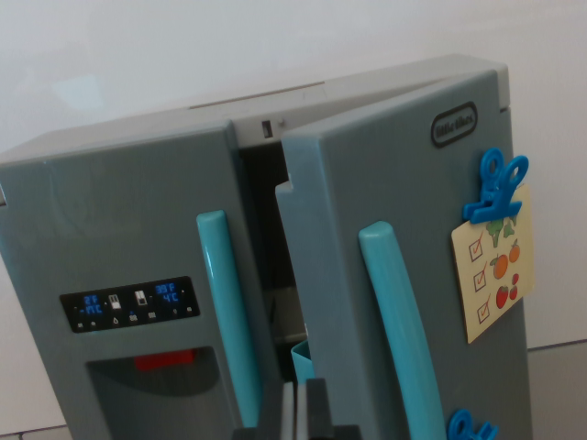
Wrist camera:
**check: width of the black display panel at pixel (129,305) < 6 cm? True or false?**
true

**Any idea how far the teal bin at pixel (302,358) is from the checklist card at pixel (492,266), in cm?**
~12.9 cm

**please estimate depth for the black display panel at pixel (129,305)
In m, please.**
~0.361 m

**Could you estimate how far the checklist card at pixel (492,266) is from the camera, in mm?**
~343 mm

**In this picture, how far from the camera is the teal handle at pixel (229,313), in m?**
~0.344 m

